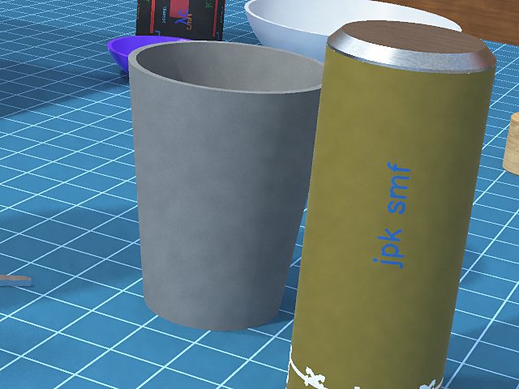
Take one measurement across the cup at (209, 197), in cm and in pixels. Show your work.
True size ~ 11.9 cm
Edge pixels: (194, 327), (228, 42)
Size in the image = sqrt((228 - 194)**2 + (327 - 42)**2) = 287 px
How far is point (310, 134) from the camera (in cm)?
43.0
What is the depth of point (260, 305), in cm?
45.3
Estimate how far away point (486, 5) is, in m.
3.077
